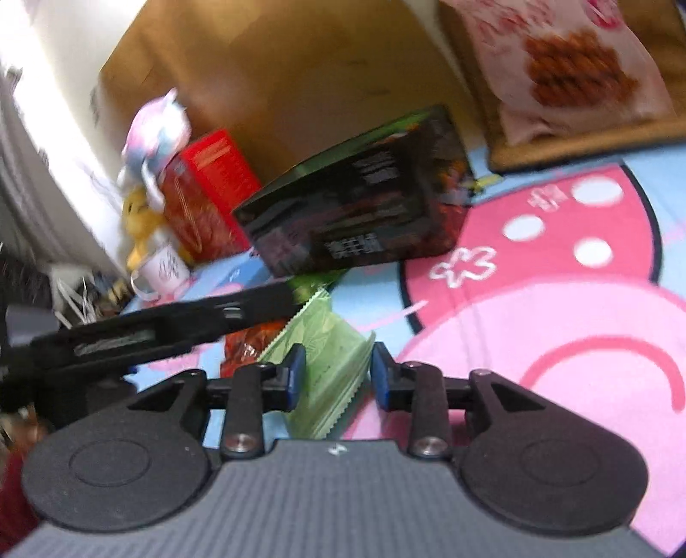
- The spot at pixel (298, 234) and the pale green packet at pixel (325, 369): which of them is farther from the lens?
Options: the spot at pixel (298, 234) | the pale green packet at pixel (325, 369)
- the spot at pixel (298, 234)
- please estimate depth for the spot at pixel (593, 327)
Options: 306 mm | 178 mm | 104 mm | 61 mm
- 104 mm
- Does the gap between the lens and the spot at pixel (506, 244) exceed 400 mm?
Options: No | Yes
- No
